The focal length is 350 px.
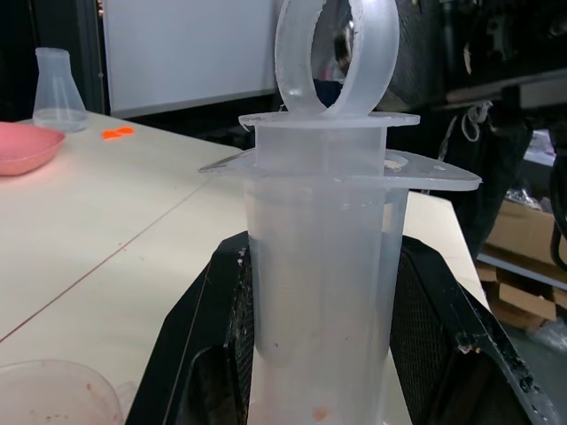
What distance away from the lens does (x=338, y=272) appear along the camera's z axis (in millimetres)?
75

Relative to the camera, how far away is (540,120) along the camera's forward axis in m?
0.10

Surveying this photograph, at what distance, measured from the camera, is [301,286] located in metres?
0.08

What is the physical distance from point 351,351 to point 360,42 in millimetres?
67

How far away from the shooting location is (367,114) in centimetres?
7.4

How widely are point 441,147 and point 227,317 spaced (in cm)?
76.1

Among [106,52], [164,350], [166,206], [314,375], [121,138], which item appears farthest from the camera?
[106,52]

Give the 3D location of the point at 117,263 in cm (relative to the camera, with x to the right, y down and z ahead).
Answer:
(-16.8, 4.9, 34.7)

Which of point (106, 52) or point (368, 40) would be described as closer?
point (368, 40)

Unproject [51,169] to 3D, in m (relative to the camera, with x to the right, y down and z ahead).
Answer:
(-0.337, -0.066, 0.496)

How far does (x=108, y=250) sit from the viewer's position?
362mm

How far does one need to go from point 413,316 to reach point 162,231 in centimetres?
37.4

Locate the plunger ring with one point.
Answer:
(337, 53)

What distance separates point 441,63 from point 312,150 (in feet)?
0.20

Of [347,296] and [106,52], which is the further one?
[106,52]

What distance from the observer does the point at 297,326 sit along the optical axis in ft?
0.26

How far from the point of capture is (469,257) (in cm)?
49.1

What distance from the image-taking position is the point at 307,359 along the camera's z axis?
0.08 meters

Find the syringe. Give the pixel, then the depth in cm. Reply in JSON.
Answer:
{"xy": [321, 266], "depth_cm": 7.5}
